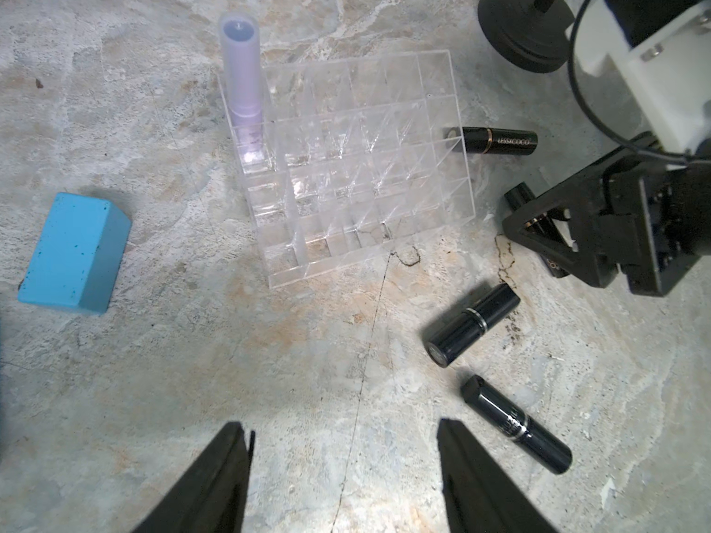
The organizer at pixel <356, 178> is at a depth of 243 mm.
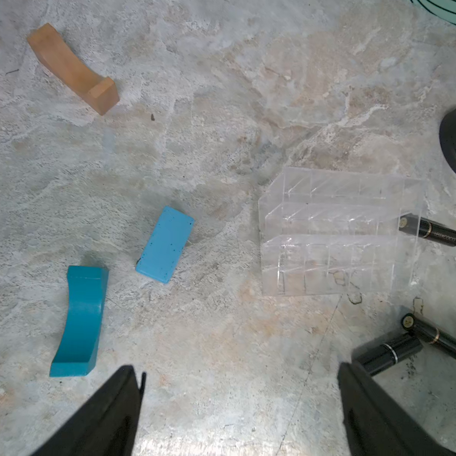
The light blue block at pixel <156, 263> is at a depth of 208 mm.
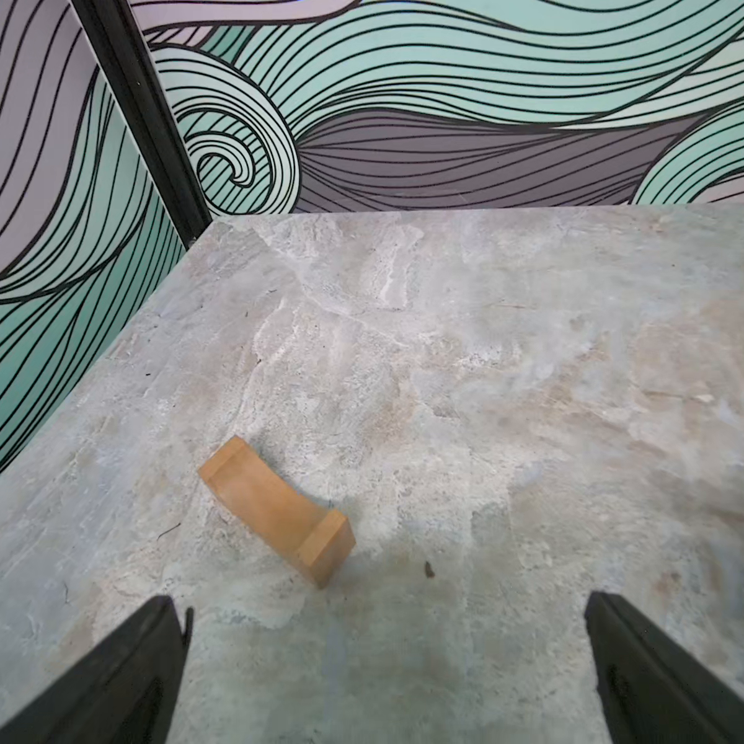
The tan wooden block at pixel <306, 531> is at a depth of 183 mm.
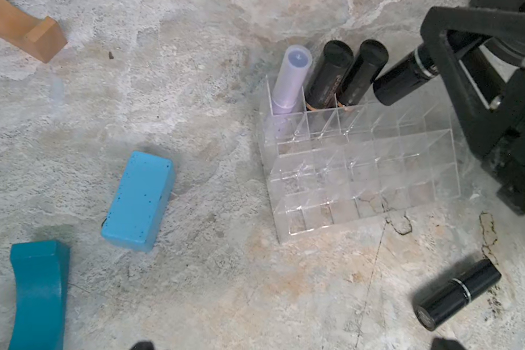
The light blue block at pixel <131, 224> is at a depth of 227 mm.
